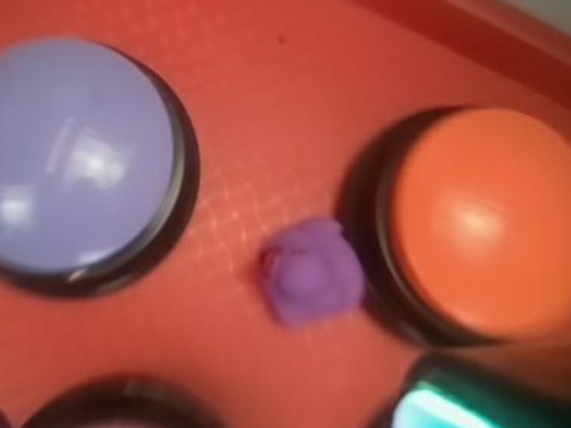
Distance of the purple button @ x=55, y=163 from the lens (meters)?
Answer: approximately 0.136 meters
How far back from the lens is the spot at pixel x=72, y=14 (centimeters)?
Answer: approximately 18.0 centimeters
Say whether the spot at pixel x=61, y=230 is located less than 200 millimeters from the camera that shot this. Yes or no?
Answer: yes
